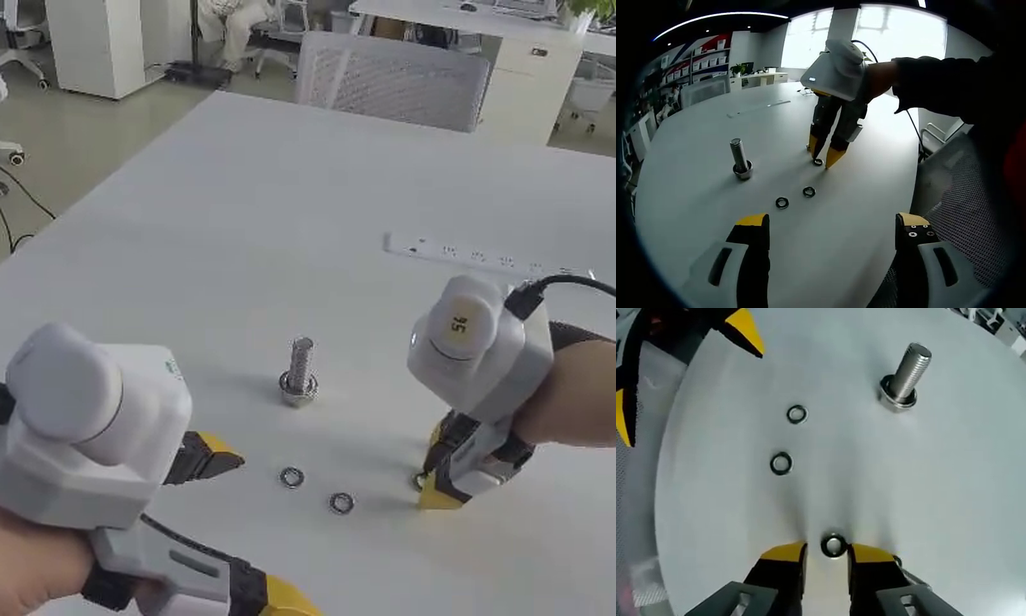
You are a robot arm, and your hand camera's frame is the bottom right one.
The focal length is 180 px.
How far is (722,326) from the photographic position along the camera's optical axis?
98 mm

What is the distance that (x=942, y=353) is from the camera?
18.5cm

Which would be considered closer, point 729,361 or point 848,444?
point 848,444

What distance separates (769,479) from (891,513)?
0.321 ft

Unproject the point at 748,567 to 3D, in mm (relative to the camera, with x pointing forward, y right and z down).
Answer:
(114, -56, 82)

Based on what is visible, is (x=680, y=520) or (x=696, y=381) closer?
(x=680, y=520)

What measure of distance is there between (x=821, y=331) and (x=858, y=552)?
24.3cm

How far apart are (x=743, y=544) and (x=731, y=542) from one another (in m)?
0.01

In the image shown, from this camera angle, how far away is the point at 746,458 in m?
0.14

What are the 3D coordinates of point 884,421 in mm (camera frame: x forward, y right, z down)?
(148, 56, -36)

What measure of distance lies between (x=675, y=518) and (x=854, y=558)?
0.16 m

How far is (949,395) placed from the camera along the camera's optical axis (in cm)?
16.0

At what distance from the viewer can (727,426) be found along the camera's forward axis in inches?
5.86

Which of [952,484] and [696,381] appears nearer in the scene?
[952,484]

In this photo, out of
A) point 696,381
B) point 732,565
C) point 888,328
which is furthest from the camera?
point 888,328

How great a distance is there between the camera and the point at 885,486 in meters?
0.13

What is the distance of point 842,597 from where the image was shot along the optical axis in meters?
0.11

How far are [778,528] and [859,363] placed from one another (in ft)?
0.59

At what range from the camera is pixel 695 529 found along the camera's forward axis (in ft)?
0.40

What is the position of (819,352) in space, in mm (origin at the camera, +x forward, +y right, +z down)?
(174, -2, -122)

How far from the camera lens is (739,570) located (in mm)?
113

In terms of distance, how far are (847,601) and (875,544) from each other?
5.1cm

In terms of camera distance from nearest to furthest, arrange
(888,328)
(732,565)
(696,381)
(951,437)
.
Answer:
1. (732,565)
2. (951,437)
3. (696,381)
4. (888,328)
